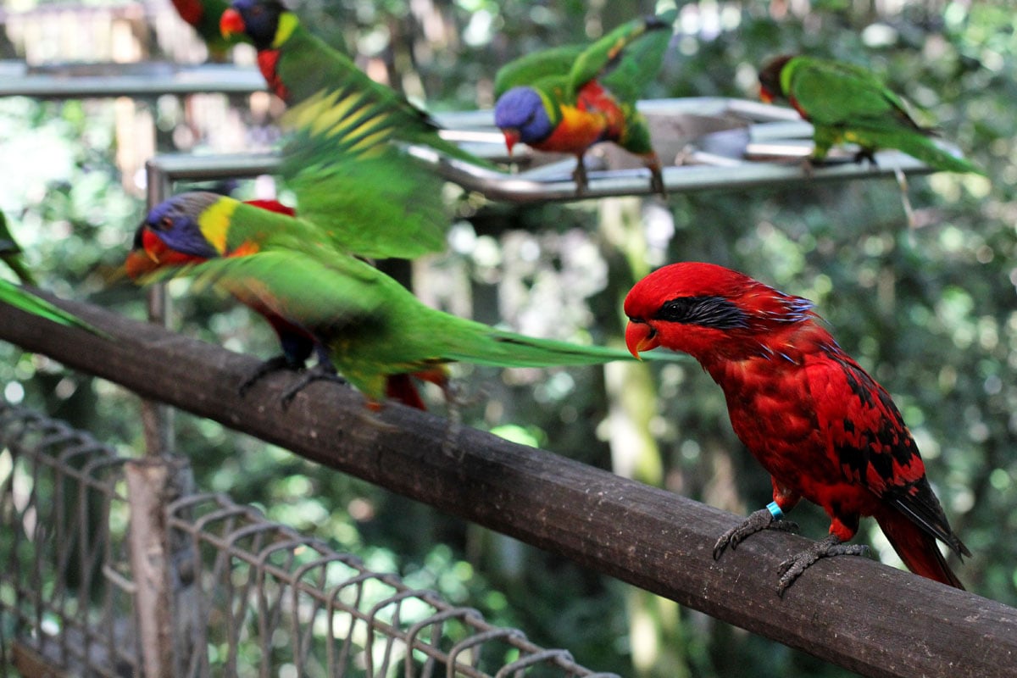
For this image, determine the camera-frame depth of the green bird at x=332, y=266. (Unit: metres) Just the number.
0.810
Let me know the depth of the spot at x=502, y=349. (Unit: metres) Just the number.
0.795
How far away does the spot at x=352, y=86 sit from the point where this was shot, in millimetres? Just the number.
906
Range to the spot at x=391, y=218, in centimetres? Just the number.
87.8
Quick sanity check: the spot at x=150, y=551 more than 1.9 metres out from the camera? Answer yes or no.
no
